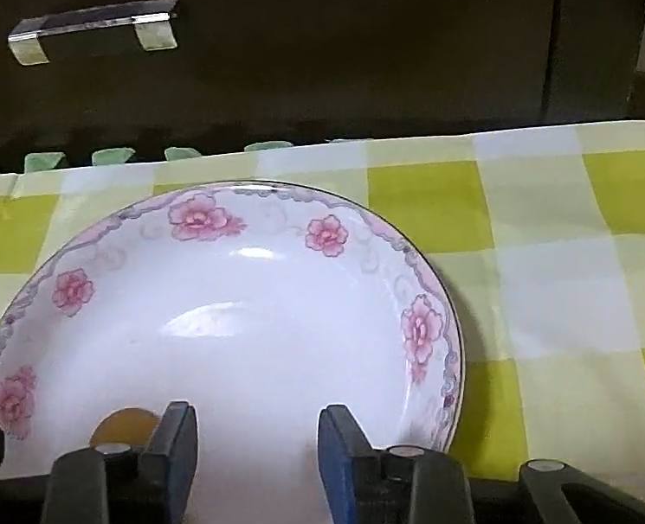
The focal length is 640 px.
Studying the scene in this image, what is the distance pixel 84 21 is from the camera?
286 millimetres

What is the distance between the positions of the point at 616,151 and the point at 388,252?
0.492 ft

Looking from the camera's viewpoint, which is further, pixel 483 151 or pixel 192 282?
pixel 483 151

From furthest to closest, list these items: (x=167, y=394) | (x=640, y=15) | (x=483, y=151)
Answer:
1. (x=483, y=151)
2. (x=640, y=15)
3. (x=167, y=394)

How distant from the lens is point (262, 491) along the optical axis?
8.53 inches

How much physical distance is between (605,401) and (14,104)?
34.1cm

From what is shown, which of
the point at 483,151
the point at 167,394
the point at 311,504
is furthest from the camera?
the point at 483,151

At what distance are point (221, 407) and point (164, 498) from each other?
145 millimetres

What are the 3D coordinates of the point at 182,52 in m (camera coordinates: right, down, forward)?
(-0.070, -0.107, 0.311)

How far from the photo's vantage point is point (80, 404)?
0.24m

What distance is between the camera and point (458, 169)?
1.035 feet

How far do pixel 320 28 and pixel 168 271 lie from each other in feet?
0.45

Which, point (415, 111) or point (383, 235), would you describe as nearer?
point (383, 235)

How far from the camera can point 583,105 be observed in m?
0.31

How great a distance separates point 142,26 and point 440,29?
14.2 centimetres

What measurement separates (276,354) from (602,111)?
0.21 m

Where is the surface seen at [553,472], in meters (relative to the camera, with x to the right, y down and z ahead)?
(0.035, 0.031, 0.089)

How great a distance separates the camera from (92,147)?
0.36 m

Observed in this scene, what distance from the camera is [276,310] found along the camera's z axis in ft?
0.87

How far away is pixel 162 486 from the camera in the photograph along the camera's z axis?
9.9 centimetres

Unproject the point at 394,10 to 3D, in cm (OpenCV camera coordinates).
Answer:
(3.6, -11.8, 28.8)

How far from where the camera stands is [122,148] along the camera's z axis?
0.36m
